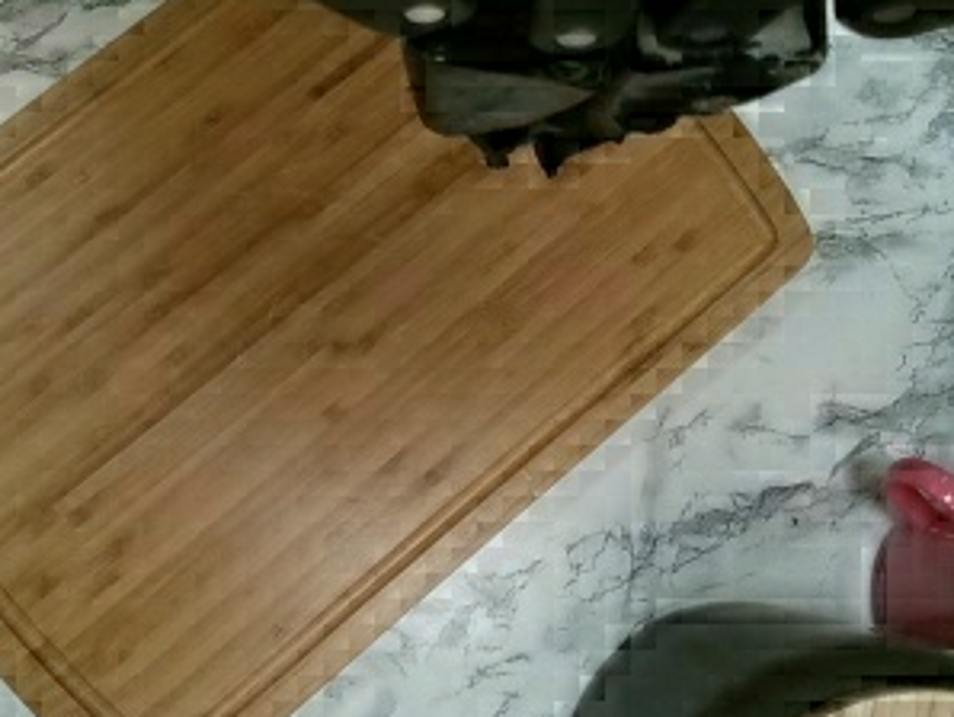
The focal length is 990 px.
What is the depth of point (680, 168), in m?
0.465
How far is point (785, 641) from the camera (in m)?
0.369
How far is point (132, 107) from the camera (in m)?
0.474
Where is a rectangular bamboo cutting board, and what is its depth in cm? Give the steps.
Pixel: (299, 376)
Edges: (85, 67), (487, 537)
Apparent size = √((487 - 85)² + (537 - 67)²) = 618 px
True size ≈ 29.2 cm
Depth = focal length · true size / apparent size = 990 · 29.2 / 618 = 46.8 cm
